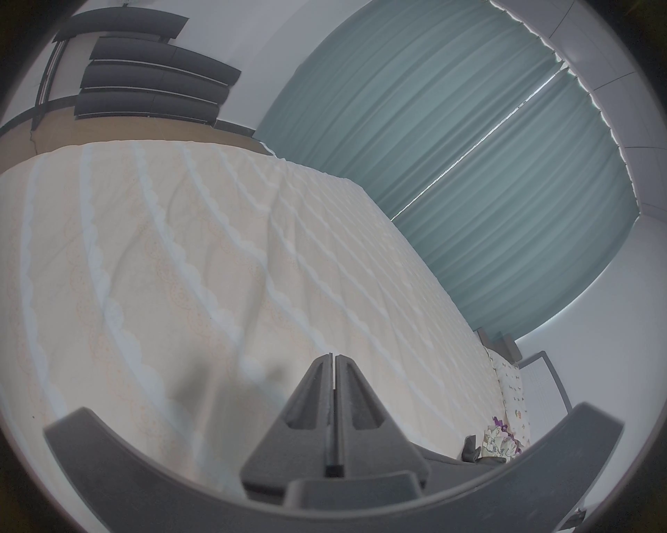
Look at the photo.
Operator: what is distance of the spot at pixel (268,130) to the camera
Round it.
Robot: 1.6 m
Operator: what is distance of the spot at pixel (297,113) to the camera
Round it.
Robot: 1.4 m
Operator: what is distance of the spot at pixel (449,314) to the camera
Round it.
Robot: 0.8 m
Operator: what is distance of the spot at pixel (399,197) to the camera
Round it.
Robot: 1.3 m
